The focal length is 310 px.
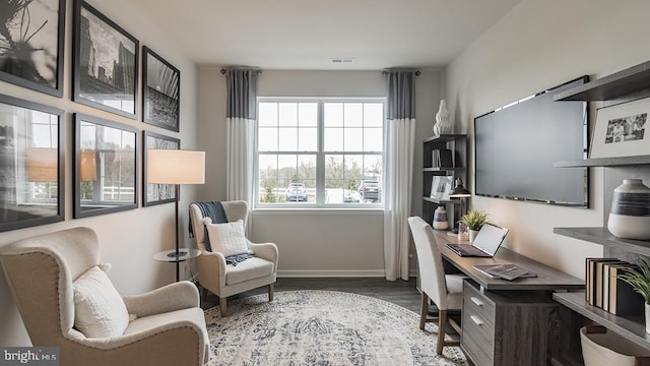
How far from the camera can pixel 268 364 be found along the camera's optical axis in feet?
7.06

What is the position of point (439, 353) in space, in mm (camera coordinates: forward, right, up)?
(2279, 833, -1240)

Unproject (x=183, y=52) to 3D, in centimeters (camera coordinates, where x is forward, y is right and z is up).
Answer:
(348, -158, 145)

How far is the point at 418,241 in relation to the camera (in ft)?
8.11

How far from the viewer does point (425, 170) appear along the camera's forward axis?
377 cm

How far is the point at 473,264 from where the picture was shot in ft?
6.85

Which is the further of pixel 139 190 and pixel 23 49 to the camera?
pixel 139 190

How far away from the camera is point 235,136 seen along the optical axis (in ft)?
12.8

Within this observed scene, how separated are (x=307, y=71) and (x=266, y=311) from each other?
2.87 metres

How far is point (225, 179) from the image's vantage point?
398cm

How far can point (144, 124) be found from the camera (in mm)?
2758

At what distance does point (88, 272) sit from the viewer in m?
1.68

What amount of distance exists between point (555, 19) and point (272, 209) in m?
3.25

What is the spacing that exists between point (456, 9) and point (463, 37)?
1.94ft

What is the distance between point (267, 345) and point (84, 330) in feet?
4.17

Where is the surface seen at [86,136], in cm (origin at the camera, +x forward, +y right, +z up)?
(201, -153, 30)

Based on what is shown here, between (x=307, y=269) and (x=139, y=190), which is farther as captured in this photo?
(x=307, y=269)

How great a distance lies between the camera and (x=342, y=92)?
159 inches

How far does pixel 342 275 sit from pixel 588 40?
3.27 metres

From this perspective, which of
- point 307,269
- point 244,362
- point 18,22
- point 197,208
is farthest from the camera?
point 307,269

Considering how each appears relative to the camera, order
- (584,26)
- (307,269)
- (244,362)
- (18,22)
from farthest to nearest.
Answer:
(307,269) > (244,362) > (584,26) > (18,22)

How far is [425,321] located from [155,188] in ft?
8.76
